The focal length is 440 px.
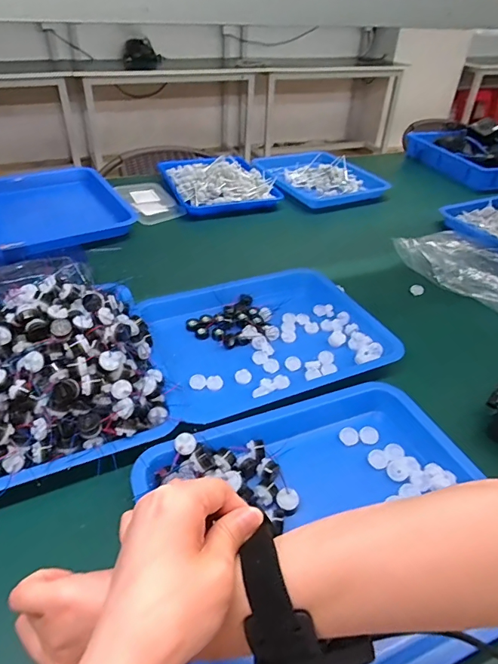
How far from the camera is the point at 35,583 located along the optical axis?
0.835ft

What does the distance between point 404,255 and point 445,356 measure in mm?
206

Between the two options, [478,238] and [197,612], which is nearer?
[197,612]

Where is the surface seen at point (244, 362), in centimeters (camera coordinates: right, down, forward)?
(-0.7, 4.2, 59.5)

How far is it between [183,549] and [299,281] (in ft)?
1.956

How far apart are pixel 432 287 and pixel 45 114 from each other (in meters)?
2.523

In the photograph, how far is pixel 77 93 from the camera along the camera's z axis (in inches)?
96.51

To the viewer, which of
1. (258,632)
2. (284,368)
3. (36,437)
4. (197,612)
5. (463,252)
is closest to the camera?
(197,612)

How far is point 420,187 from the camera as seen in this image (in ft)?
5.210

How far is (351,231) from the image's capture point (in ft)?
3.622

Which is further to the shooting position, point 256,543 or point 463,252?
point 463,252

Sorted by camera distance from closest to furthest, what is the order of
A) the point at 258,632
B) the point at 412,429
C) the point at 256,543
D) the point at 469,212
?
the point at 258,632, the point at 256,543, the point at 412,429, the point at 469,212

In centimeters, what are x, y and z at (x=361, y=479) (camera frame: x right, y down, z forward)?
(11.8, 15.6, 46.6)

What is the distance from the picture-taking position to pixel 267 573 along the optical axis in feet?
0.757

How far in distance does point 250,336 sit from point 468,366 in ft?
1.235

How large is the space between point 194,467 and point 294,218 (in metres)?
0.791

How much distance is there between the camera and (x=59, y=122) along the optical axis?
2.474 m

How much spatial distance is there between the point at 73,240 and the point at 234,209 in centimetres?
37.5

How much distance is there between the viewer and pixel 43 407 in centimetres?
43.2

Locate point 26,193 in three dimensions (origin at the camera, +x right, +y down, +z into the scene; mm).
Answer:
(-517, -322, 991)

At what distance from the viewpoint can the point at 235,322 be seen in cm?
64.5

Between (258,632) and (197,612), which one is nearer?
(197,612)

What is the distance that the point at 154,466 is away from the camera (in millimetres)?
431
